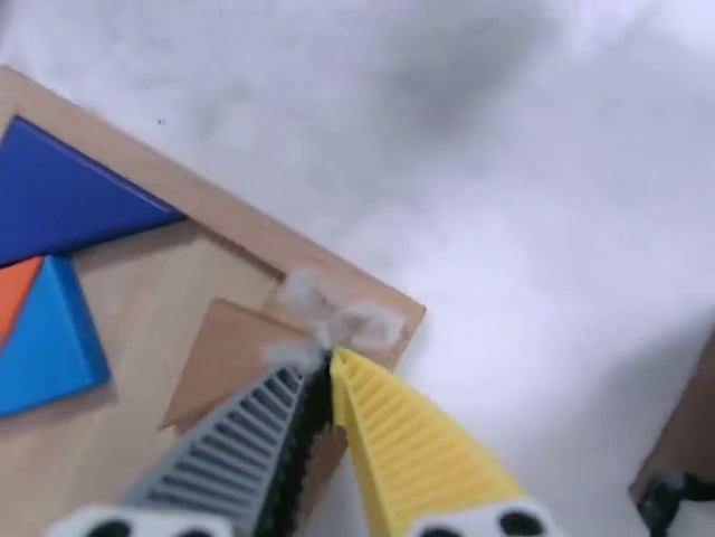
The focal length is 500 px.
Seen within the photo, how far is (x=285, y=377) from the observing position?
0.116 meters

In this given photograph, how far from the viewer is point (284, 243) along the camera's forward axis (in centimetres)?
12.4

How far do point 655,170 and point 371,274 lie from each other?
7.5 cm

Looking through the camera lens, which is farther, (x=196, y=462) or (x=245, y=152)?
(x=245, y=152)

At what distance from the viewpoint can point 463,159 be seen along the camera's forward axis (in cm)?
12.9

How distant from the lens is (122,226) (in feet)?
0.411

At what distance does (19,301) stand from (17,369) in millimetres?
17

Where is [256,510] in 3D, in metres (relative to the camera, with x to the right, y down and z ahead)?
(-0.015, 0.037, 0.077)

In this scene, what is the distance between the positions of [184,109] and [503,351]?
10.4 cm

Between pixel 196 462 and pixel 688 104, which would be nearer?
pixel 196 462

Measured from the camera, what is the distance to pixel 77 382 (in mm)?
125

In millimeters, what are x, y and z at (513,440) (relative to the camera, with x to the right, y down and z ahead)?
(40, 43, 129)

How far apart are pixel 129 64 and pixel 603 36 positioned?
12.2 cm

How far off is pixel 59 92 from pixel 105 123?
0.078ft

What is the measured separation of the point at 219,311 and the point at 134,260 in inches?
1.08

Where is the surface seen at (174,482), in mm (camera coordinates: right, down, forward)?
(-30, 35, 82)

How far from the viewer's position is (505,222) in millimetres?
128

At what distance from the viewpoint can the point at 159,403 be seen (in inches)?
5.29

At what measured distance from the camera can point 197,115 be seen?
0.436 feet

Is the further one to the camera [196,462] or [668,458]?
[668,458]

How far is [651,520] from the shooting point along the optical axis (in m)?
0.123
